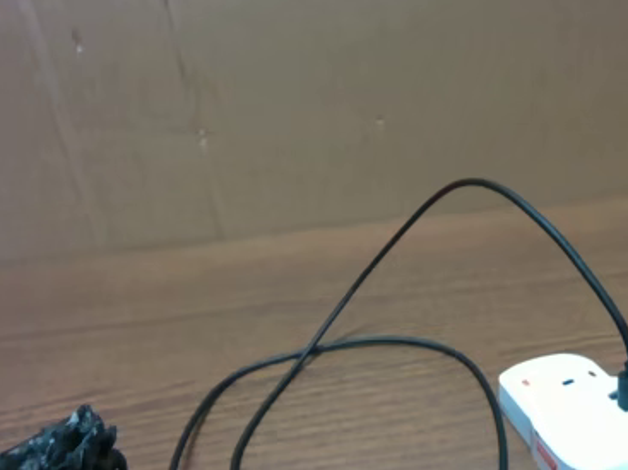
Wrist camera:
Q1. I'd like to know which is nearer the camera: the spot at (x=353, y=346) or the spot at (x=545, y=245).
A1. the spot at (x=353, y=346)

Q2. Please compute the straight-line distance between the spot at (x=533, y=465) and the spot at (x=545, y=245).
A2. 28.9 centimetres

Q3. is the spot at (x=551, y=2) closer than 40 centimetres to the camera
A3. no

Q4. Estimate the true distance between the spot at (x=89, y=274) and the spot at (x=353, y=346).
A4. 34.7 centimetres

